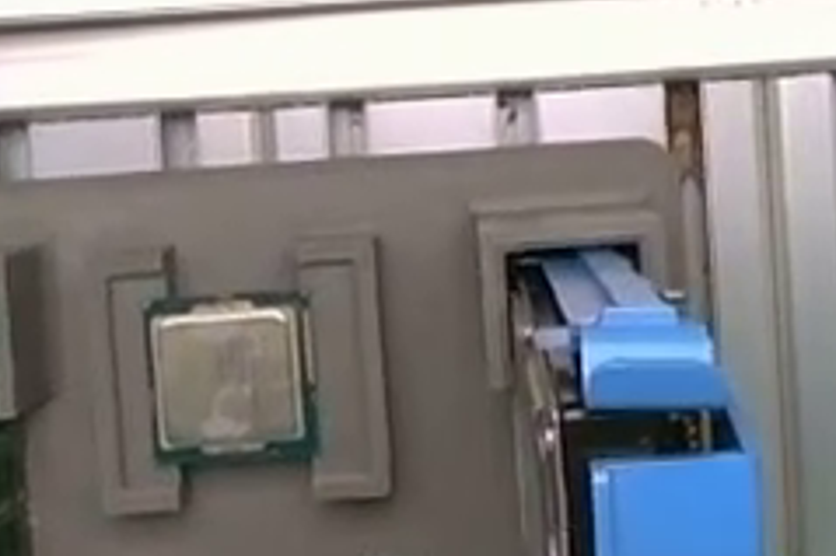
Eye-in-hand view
The processor chip: how wide? Roughly is fine. Reply in plain English. Answer: To fit around the processor chip, the fingers should spread 35 millimeters.
Please report the distance between the lens and the grey holder block at <334, 264>. Roughly is fine. Reply in plain English. Answer: The distance between the lens and the grey holder block at <334, 264> is 311 millimeters.
Camera distance of the processor chip? Roughly is fine. Reply in plain English. Answer: The processor chip lies at roughly 307 millimeters from the camera.
